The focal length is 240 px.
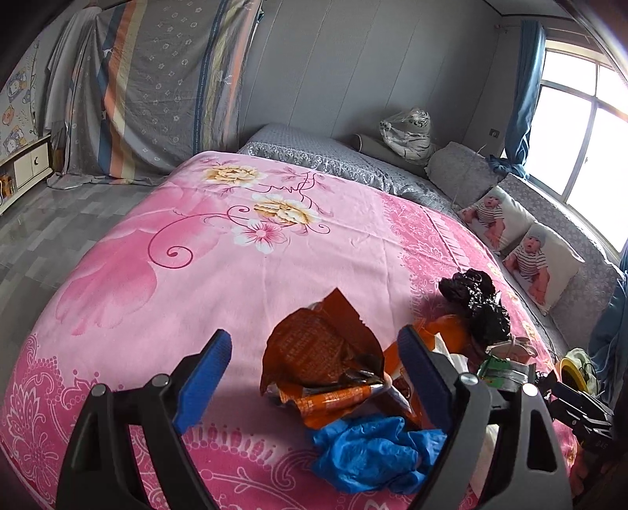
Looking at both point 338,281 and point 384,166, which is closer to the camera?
point 338,281

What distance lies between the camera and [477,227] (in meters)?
1.12

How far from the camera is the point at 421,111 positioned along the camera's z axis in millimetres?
1589

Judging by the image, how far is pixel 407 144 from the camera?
1804 millimetres

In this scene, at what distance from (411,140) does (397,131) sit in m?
0.15

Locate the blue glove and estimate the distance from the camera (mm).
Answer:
(369, 450), 104 mm

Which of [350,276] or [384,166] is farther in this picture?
[384,166]

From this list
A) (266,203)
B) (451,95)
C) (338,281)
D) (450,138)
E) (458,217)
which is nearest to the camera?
(338,281)

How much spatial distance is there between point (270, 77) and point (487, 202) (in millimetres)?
1926

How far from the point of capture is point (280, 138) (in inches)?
53.85

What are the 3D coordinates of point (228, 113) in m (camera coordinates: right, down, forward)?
(-0.600, -1.074, 1.361)

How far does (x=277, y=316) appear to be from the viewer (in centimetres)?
20.0

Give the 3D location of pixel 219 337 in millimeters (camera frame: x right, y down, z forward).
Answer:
(-43, 32, 100)

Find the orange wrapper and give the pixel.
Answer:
(322,353)

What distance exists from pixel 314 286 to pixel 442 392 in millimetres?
183

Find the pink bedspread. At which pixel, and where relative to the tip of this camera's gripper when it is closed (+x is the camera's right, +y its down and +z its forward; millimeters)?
(220, 283), offset (-85, -20, 77)

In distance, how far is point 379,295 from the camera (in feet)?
0.85

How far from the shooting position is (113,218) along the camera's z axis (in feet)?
3.42

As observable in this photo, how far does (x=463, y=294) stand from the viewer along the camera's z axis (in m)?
0.23

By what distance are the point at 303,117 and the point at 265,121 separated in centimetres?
33.3
